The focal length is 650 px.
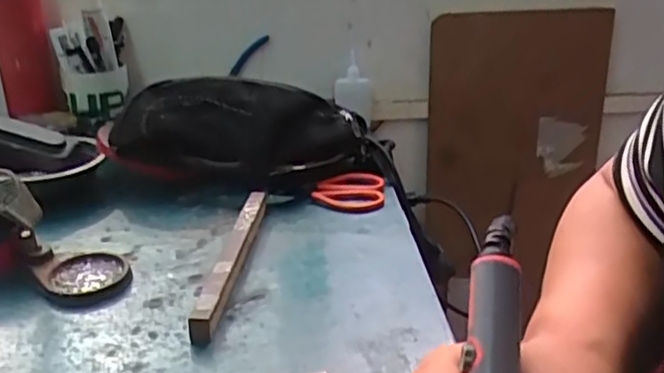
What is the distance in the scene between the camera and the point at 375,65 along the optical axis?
787 millimetres

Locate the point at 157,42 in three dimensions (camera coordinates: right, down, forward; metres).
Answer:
(-0.198, -0.164, 0.732)

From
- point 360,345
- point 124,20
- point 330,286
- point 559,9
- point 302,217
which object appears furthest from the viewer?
point 559,9

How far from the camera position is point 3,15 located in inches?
28.03

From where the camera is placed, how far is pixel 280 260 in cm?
55.1

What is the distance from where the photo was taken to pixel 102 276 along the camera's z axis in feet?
1.709

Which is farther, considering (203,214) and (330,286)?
(203,214)

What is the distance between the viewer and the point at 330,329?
0.460 metres

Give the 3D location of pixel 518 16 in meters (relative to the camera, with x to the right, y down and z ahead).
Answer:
(0.238, -0.216, 0.821)

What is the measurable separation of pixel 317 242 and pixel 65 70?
14.81 inches

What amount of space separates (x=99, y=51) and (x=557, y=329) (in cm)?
59.0

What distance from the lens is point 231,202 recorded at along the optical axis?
2.094ft

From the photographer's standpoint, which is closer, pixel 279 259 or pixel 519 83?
pixel 279 259

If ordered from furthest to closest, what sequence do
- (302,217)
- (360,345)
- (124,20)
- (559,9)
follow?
(559,9) > (124,20) > (302,217) > (360,345)

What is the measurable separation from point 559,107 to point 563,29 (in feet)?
0.344

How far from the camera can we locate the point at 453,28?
2.625 feet

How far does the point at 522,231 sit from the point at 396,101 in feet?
0.921

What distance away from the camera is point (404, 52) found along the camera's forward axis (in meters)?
0.798

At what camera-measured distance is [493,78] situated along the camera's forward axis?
84.9 cm

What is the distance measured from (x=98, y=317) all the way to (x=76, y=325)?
0.016 meters

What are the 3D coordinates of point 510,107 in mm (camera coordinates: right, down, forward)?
(240, -106, 867)

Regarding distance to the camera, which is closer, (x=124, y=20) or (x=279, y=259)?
(x=279, y=259)

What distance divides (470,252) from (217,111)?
17.76 inches
